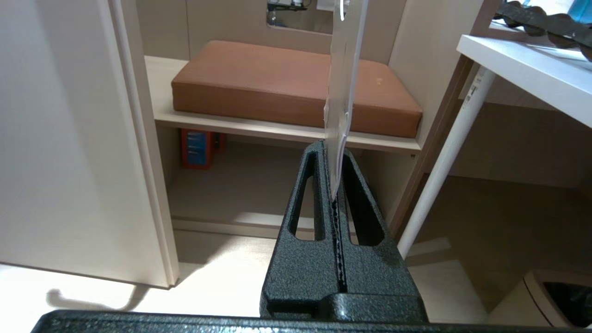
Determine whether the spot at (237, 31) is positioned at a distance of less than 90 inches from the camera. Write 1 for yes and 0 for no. 1
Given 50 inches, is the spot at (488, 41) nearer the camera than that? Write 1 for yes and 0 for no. 1
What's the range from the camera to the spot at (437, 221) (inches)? About 48.2 inches
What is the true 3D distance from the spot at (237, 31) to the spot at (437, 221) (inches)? About 42.5 inches
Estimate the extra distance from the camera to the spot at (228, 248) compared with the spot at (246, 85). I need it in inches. About 7.6 inches
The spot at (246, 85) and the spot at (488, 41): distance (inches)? About 22.4 inches
